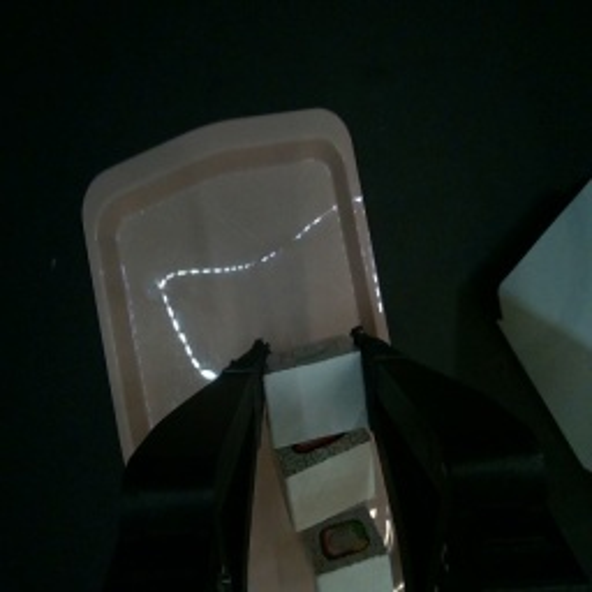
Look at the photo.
Operator: please estimate depth for the spot at pixel (287, 255)
I need it in centimeters.
Robot: 18.9cm.
Operator: how far away is the spot at pixel (306, 329) from the camera in this shot
I need it in centimeters.
Robot: 18.9cm.
Operator: Let me know the depth of the spot at pixel (24, 509). I need it in centimeters.
Robot: 18.7cm.
Operator: Let me know the depth of the spot at pixel (38, 368). I need it in centimeters.
Robot: 18.7cm.
Operator: So how far away from us is the spot at pixel (174, 58) in this picture in centimeters?
Robot: 18.8cm.
Operator: Could you work out the distance between the spot at pixel (63, 366) and the spot at pixel (24, 509) in centimeters?
Robot: 6.0cm.
Operator: the camera and the spot at pixel (63, 366) less than 30cm apart? Yes or no?
Robot: Yes.
